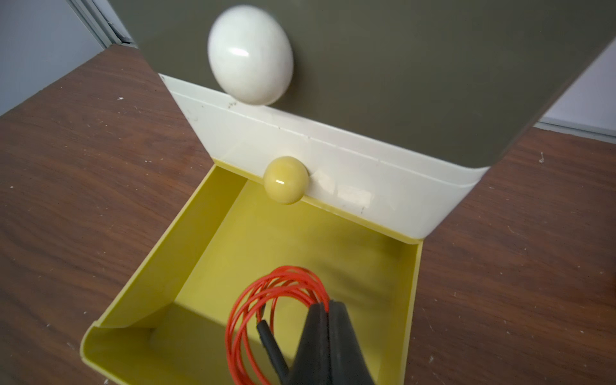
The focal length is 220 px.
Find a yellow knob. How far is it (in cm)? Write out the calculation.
Position in the image: (285, 178)
Edges: (276, 201), (294, 158)
Size in the image = sqrt((294 - 276)**2 + (201 - 158)**2) = 47 px
True size ~ 2.8 cm
Distance from the camera = focal length * true size / size in the image = 220 * 2.8 / 47 = 13.1 cm
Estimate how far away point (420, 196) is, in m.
0.12
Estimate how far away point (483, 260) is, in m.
0.22
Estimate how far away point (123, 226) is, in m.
0.26
